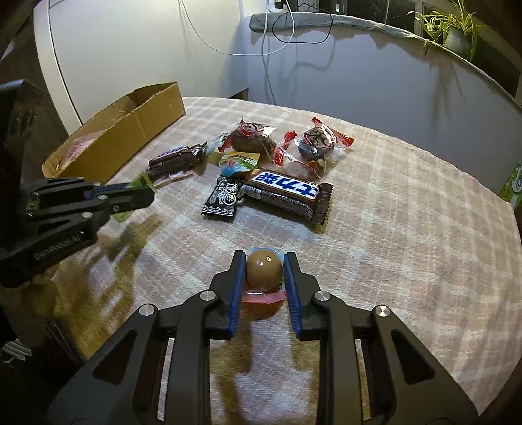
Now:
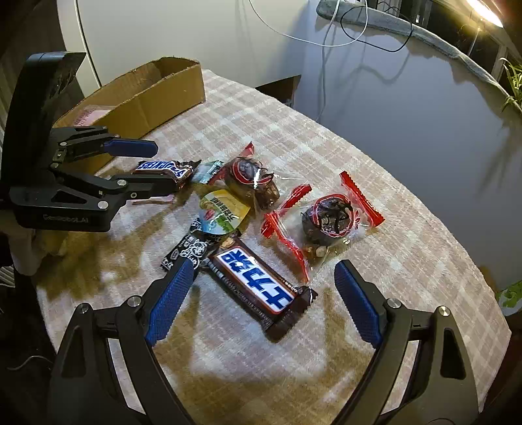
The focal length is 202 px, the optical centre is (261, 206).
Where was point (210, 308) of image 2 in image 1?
[257, 228]
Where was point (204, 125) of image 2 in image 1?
[195, 126]
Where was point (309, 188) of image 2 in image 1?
[294, 134]
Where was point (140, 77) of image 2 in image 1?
[118, 110]
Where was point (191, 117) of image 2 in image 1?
[180, 125]
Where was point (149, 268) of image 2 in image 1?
[190, 223]
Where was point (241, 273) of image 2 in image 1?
[274, 183]
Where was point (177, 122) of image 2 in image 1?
[169, 132]
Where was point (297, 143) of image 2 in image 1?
[272, 119]
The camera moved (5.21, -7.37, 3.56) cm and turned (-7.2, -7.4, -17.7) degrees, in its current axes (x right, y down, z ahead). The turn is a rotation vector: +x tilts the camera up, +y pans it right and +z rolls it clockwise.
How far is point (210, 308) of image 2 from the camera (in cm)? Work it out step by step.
Same point in image 1: (257, 228)
Lens distortion: too large to triangulate
Depth by eye ~ 12.8 cm
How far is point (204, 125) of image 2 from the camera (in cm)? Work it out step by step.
Same point in image 1: (195, 126)
Lens distortion: too large to triangulate
Depth by eye ~ 23.5 cm
